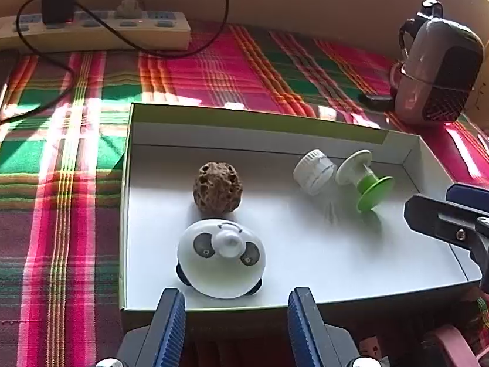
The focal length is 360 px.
Query: From this photo, how wide is the white round toy at pixel (220, 258), in inches? Number only.
Result: 1.7
Query: From where the camera stands, is the white round toy at pixel (220, 258) or the power strip at pixel (165, 31) closer?
Result: white round toy
